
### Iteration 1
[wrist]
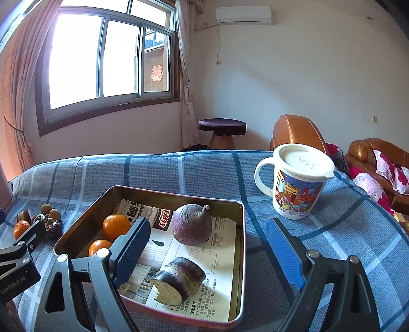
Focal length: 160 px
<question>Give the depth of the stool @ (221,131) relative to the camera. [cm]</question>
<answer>186.5 centimeters</answer>
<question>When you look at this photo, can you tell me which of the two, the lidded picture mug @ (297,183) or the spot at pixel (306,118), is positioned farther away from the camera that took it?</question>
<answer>the spot at pixel (306,118)</answer>
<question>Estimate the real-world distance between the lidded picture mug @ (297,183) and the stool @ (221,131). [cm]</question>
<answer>173.4 centimeters</answer>
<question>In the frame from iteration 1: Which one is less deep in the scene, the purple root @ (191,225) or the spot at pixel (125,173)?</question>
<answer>the purple root @ (191,225)</answer>
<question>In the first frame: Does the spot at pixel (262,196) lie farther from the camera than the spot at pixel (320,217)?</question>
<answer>yep</answer>

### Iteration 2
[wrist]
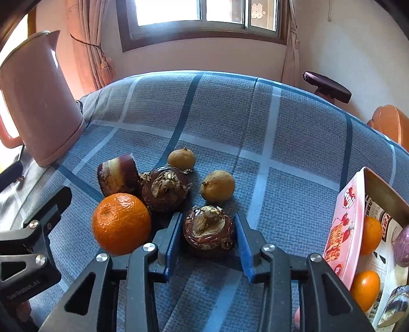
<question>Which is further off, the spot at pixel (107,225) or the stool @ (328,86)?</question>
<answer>the stool @ (328,86)</answer>
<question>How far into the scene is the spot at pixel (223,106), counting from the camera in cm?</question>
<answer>18.1 centimeters</answer>
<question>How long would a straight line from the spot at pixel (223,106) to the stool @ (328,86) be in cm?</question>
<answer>171.7 centimeters</answer>
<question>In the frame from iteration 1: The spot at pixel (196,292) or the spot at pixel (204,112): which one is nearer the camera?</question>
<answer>the spot at pixel (196,292)</answer>
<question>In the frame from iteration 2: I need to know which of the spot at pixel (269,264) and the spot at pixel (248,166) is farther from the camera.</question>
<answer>the spot at pixel (248,166)</answer>

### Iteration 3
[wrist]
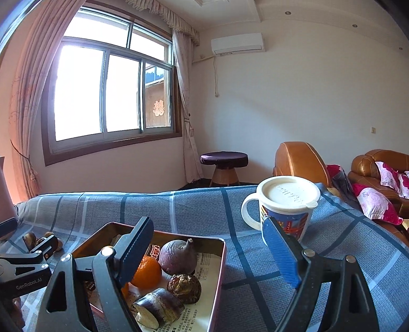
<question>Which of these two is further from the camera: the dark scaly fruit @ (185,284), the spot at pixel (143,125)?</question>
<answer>the spot at pixel (143,125)</answer>
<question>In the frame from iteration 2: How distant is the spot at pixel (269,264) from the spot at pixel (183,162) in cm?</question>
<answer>11.1 centimeters</answer>

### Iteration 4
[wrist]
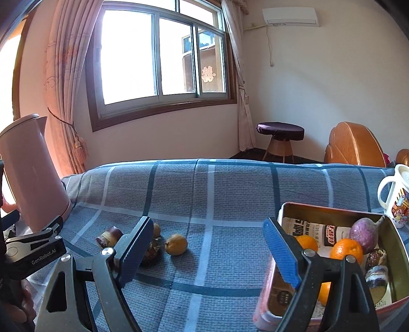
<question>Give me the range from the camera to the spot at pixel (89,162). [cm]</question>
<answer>85.3 centimeters</answer>
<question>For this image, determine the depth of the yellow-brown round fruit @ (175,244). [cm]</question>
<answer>17.3 centimeters</answer>
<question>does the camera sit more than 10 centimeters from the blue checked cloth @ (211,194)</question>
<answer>yep</answer>
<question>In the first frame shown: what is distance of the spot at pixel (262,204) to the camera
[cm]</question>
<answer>26.2 centimeters</answer>
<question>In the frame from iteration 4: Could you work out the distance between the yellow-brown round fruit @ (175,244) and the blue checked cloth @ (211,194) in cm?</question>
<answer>10.1 centimeters</answer>
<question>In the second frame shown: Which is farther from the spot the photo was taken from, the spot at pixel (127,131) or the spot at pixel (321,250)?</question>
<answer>the spot at pixel (127,131)</answer>
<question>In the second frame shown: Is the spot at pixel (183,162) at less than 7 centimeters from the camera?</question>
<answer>nope</answer>
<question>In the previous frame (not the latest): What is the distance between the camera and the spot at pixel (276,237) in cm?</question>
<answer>8.8 centimeters</answer>
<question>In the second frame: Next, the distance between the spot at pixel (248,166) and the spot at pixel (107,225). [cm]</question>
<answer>13.5 centimeters</answer>
